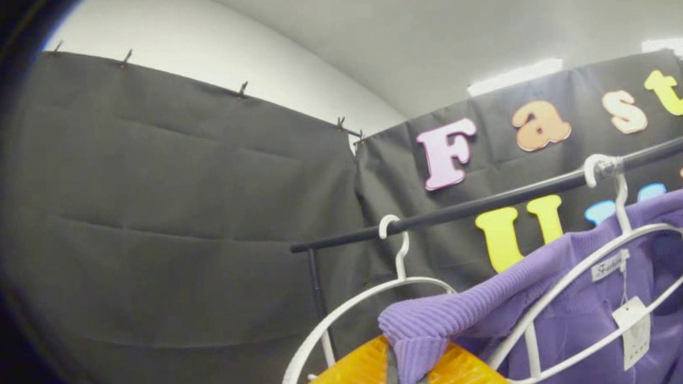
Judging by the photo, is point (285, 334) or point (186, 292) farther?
point (285, 334)

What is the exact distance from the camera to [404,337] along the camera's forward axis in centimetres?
10.4

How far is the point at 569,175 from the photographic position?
0.634ft

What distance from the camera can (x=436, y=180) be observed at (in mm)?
1056

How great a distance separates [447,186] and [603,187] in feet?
2.06

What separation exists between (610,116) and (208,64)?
6.282 ft

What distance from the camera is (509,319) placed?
0.443ft

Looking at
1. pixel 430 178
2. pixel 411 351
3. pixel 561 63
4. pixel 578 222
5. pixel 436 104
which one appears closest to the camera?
pixel 411 351

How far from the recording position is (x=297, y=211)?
42.74 inches

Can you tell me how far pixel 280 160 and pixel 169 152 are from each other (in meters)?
0.48

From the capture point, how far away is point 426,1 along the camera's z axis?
150.6 cm

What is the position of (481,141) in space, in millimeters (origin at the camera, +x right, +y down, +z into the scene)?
(567, -237, 985)

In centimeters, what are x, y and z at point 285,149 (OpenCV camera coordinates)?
(-25.4, -20.9, 117.1)

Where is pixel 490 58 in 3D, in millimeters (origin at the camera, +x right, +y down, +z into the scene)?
(1314, -1437, 1963)

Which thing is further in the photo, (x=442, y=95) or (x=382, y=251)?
(x=442, y=95)

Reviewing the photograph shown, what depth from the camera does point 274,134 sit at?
3.830ft

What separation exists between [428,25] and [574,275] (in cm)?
232.4

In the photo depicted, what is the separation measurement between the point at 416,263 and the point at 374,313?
296 mm

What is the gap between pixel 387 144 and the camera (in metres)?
1.32

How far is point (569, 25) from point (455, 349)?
276.4cm

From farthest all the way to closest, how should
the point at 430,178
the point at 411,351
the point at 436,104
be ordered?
the point at 436,104 → the point at 430,178 → the point at 411,351

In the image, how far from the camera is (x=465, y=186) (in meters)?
0.98

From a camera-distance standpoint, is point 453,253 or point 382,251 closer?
point 453,253
